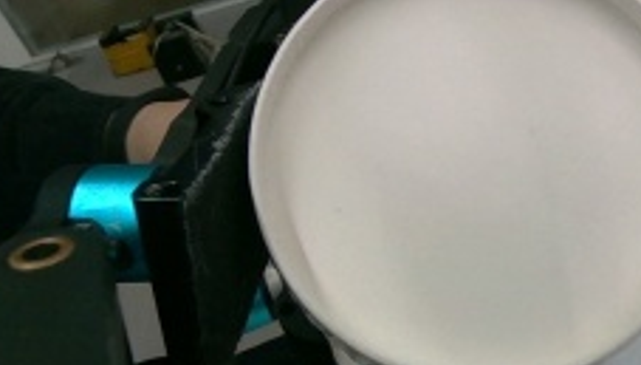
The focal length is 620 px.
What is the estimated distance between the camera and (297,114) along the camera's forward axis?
9.4cm

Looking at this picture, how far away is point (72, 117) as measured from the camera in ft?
1.090

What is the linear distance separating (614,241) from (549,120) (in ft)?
0.067

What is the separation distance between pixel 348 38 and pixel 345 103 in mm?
11

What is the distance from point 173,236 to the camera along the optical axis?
0.079 m

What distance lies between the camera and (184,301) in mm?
82

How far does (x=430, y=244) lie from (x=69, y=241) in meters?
0.045

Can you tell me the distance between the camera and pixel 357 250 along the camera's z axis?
87 mm

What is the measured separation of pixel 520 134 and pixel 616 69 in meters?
0.019

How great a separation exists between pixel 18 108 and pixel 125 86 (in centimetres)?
212.3

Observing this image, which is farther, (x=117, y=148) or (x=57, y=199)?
(x=117, y=148)

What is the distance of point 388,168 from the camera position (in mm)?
90

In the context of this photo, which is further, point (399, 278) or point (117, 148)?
point (117, 148)

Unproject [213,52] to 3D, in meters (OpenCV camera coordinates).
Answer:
(-0.378, -0.473, 2.294)

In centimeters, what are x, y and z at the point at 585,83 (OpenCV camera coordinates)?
(4.1, -1.5, 9.0)

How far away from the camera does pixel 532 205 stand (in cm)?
8.5

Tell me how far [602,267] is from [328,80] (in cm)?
4.9

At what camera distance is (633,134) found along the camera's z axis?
0.086 meters

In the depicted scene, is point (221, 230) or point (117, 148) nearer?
point (221, 230)

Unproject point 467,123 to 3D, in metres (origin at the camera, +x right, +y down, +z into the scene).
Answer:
(0.022, -0.009, 0.090)

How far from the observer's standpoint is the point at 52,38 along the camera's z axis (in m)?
2.744
